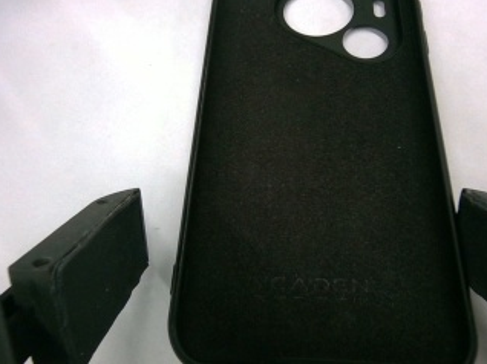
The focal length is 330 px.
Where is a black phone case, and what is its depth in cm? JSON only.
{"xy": [319, 279], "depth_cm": 8.2}
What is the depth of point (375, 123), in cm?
11.6
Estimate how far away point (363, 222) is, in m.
0.103
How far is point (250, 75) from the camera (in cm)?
12.7
